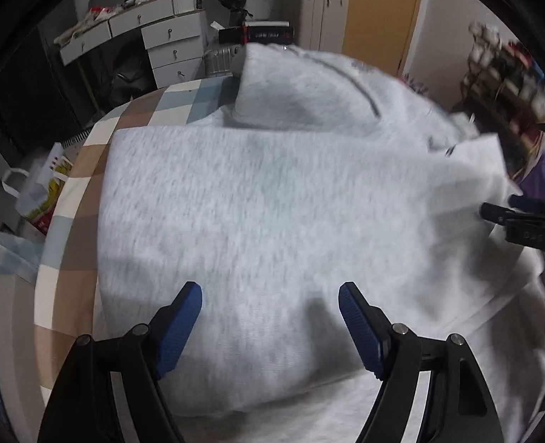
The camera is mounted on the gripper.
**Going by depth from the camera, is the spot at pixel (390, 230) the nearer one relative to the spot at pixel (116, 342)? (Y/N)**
N

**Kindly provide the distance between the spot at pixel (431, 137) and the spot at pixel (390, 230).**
Around 21.0 cm

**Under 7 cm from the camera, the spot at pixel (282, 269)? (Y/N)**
N

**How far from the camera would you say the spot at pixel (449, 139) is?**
Around 24.5 cm

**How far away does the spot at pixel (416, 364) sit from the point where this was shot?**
Around 4.9 cm

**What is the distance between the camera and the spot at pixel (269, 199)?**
Around 14.6 cm

